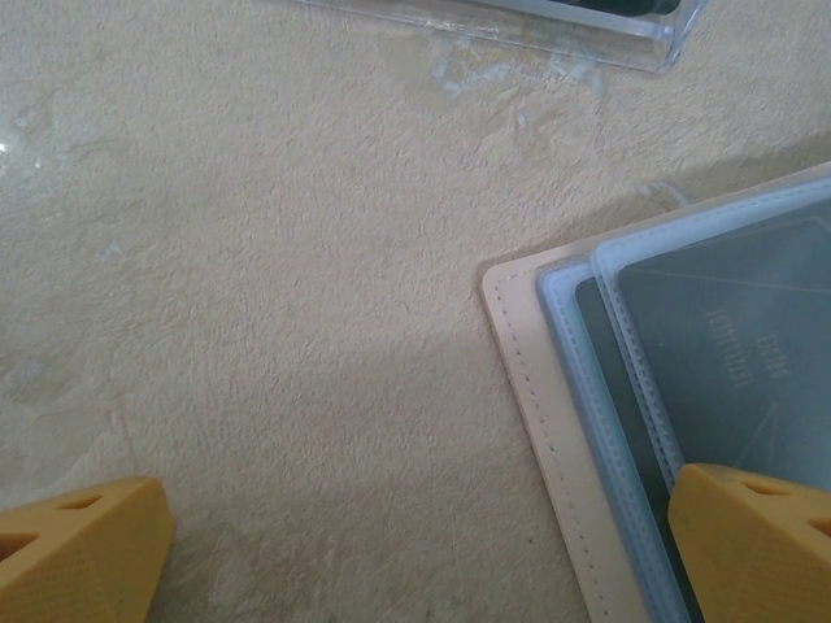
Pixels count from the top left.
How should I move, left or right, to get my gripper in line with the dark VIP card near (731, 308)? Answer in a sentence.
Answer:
For alignment with the dark VIP card near (731, 308), the direction of travel is right.
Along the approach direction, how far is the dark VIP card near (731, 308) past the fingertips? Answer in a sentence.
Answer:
The fingertips would come level with the dark VIP card near (731, 308) after a forward move of 2.6 centimeters.
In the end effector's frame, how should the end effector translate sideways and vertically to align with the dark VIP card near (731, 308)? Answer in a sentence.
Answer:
Move the gripper 6.6 centimeters to the right and 2.6 centimeters up.
